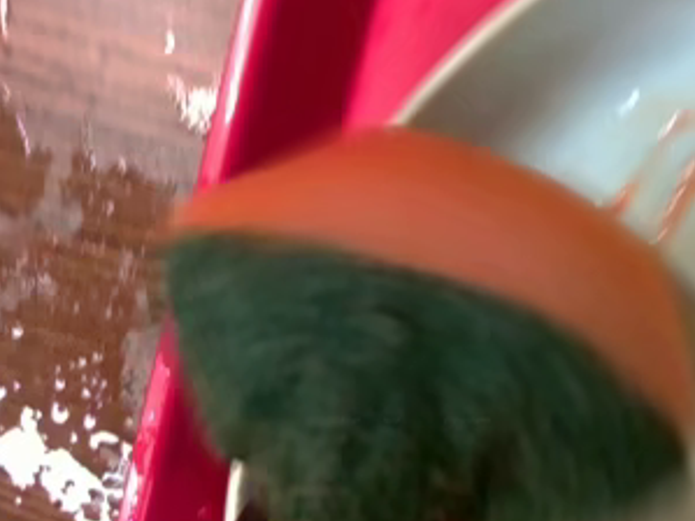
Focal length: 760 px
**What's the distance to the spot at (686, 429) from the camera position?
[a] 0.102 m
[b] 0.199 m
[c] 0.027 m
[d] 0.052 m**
a

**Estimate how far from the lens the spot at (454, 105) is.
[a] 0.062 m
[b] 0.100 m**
b

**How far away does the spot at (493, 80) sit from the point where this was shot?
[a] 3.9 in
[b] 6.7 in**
a

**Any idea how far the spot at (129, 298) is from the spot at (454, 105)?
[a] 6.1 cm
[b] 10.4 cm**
a

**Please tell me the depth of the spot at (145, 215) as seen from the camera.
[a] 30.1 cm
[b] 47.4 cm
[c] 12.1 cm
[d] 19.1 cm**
c

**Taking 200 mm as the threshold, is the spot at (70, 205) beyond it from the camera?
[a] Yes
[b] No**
b

